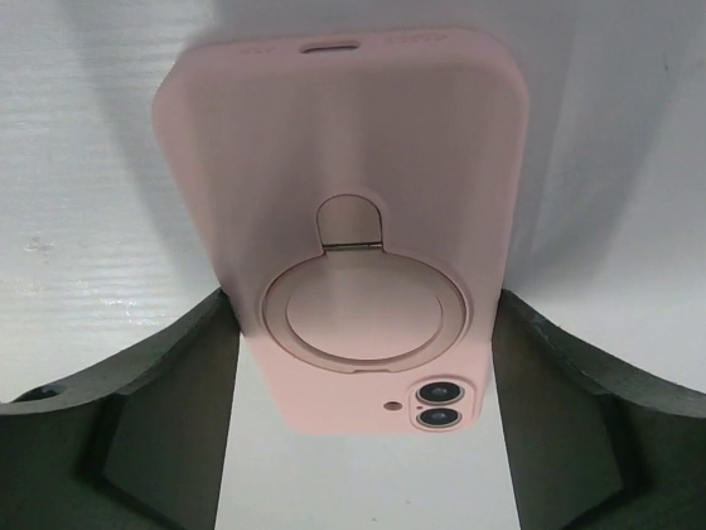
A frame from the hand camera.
the phone span across:
7 centimeters
